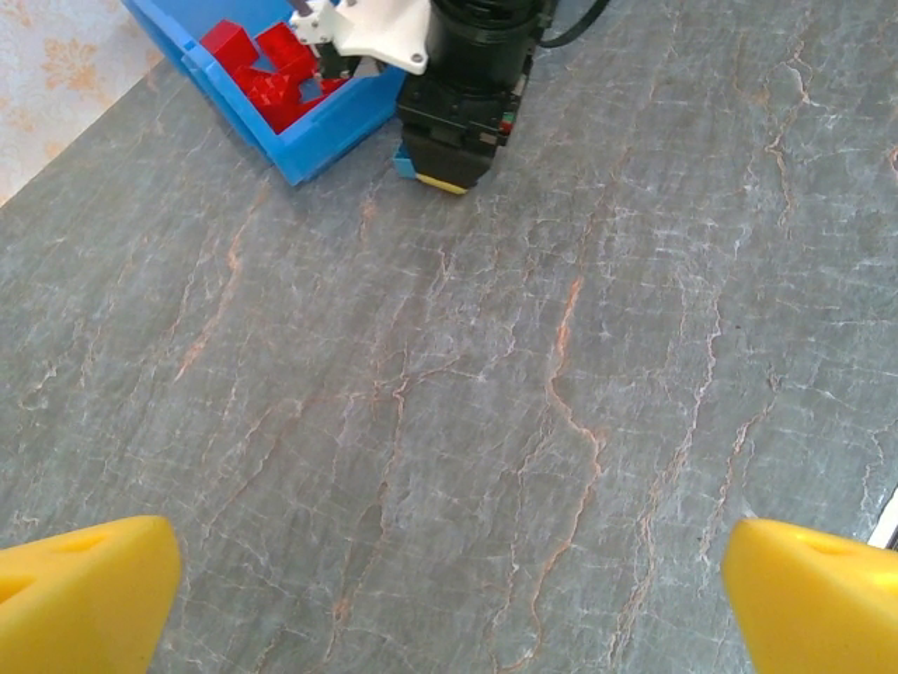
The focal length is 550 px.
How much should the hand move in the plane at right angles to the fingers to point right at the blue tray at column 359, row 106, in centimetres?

left 6.6, up 5.0

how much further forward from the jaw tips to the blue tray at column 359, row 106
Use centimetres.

36.0

